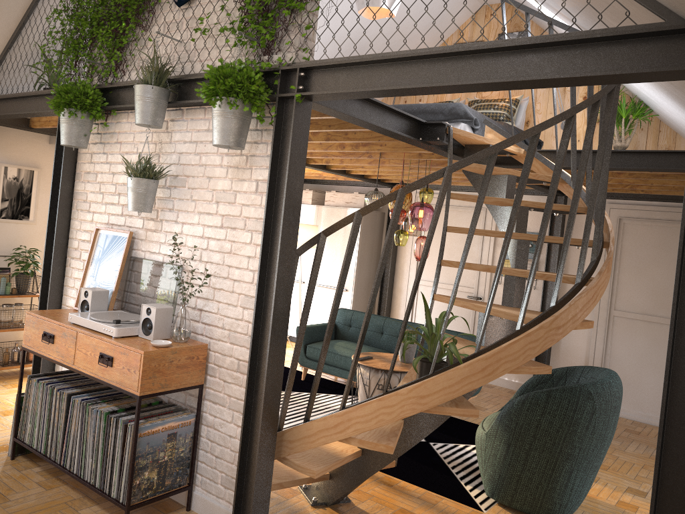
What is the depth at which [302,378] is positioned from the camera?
6.52 metres

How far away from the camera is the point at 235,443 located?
3256 mm

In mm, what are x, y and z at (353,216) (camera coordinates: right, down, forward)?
(58, -80, 3096)

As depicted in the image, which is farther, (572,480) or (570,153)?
(570,153)

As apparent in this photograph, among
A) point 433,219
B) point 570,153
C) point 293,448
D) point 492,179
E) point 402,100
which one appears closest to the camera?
point 433,219

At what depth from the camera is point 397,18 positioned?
7.12 metres

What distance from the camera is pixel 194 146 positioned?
11.9 ft

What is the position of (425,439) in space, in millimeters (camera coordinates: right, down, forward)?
(701, 1761, 5030)

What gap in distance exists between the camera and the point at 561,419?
358 cm

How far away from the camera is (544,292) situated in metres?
6.91

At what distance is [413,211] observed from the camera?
5.12 meters

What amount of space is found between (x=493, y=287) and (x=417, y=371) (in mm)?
597

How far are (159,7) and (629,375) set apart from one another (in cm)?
582

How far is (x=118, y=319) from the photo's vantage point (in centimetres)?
347

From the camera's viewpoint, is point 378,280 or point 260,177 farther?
point 260,177

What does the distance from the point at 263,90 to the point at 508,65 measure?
1.32 m

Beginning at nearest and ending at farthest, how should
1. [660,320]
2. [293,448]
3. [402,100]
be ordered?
1. [293,448]
2. [660,320]
3. [402,100]

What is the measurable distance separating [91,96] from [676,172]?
4.13 meters

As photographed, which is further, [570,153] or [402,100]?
[402,100]

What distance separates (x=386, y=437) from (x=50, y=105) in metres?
3.11

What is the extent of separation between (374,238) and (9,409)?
191 inches

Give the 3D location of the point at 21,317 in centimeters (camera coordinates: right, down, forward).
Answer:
(-313, 84, 578)

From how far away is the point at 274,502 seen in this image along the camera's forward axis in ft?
11.8
